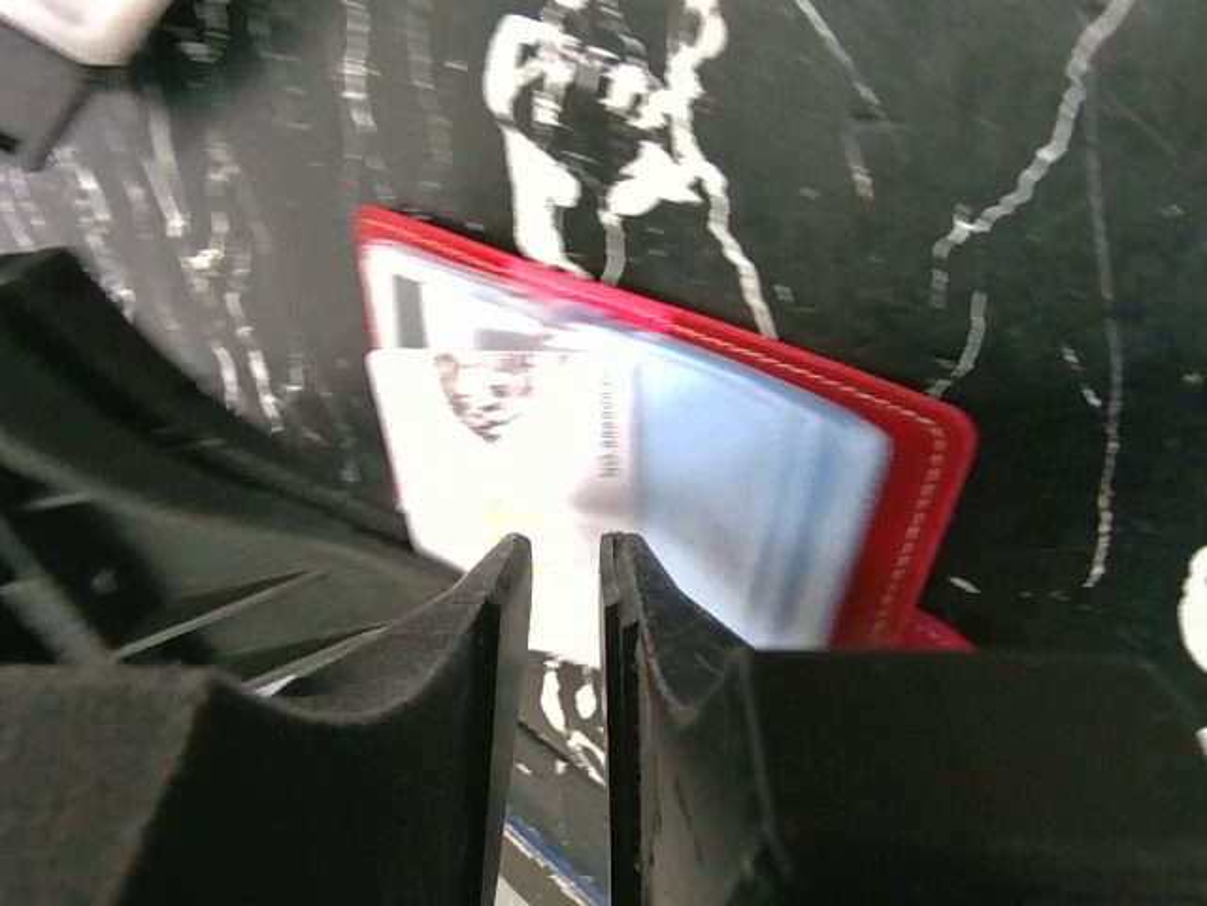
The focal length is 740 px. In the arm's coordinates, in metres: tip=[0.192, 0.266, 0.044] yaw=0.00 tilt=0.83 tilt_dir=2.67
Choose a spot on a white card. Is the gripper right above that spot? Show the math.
White card: at (504, 442)
Going straight down, the gripper lands at: (619, 510)
Gap right in the image ≈ -0.026 m
Gap up in the image ≈ 0.010 m
Image right, in the arm's axes = (cos(yaw), sin(yaw)) = (cos(0.00), sin(0.00)) = (1.000, 0.000)
Image up, in the arm's axes = (-sin(yaw), cos(yaw)) = (0.000, 1.000)
Move = gap right * image right + gap up * image up = -0.026 * (1.000, 0.000) + 0.010 * (0.000, 1.000) = (-0.026, 0.010) m
Target = tip + move = (0.192, 0.266) + (-0.026, 0.010) = (0.166, 0.276) m
Length of the move = sqrt((-0.026)^2 + 0.010^2) = 0.028 m
Lined up (within 0.02 m)? 0.028 >= 0.02, so no
